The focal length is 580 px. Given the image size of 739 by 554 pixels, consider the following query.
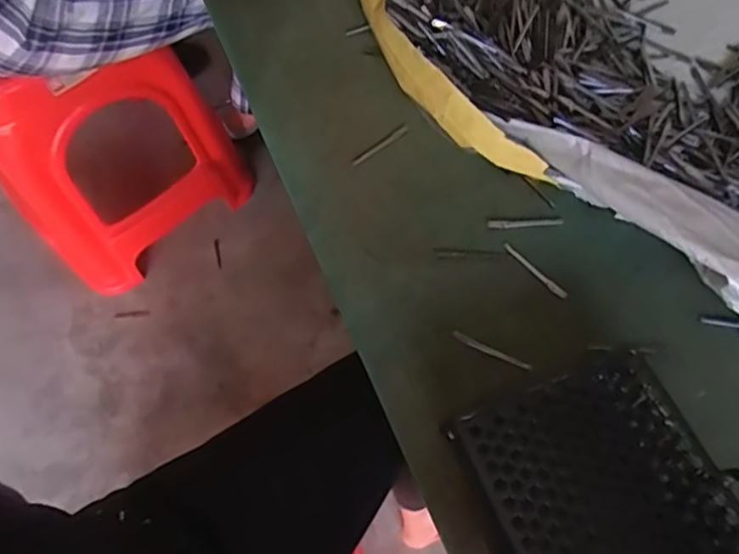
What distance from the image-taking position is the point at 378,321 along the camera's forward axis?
1.583ft

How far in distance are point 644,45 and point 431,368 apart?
0.404 m

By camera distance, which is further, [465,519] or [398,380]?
[398,380]

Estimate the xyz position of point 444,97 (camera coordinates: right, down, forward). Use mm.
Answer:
(69, -165, 533)

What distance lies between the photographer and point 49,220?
3.312 ft

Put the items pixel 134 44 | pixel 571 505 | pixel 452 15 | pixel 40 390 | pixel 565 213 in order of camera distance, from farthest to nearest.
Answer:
pixel 40 390 > pixel 134 44 > pixel 452 15 > pixel 565 213 > pixel 571 505

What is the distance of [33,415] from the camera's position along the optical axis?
107.1 cm

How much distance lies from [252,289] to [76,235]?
32.5 centimetres

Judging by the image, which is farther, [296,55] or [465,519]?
[296,55]

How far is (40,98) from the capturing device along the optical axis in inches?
32.13

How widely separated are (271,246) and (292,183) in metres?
0.636

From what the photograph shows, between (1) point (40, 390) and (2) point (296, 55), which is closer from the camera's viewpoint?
(2) point (296, 55)

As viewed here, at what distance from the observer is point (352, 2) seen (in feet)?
2.036

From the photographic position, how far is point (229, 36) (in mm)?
609

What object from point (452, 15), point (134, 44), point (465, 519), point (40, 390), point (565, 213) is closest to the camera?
point (465, 519)

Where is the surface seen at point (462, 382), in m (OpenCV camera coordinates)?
(0.073, 0.083, 0.456)

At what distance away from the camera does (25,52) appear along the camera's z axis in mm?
722

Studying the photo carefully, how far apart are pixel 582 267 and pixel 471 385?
144 mm

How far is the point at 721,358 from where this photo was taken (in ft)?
1.524

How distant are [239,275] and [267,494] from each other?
2.248 feet

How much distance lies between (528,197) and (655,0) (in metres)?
0.295

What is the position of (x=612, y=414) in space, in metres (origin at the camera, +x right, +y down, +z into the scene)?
(0.155, 0.088, 0.371)

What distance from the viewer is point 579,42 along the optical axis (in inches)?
22.57
